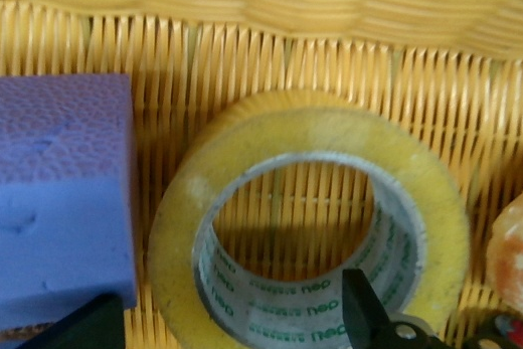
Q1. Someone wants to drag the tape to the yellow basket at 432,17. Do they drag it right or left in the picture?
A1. right

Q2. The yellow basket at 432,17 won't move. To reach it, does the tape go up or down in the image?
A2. up

